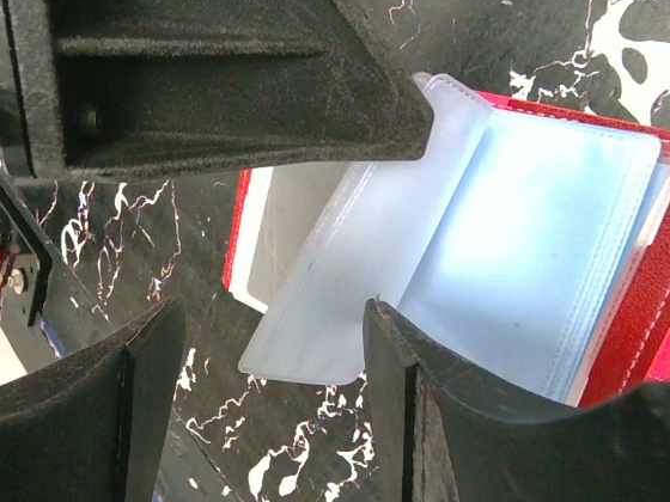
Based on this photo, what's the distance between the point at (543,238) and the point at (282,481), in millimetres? I'd say 161 mm.
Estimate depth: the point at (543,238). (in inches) Estimated at 5.8 in.
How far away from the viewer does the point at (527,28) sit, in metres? Depth: 0.151 m.
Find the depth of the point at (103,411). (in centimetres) That's 8.3 cm.
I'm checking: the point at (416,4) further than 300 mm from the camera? No.
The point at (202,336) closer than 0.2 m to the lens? No.
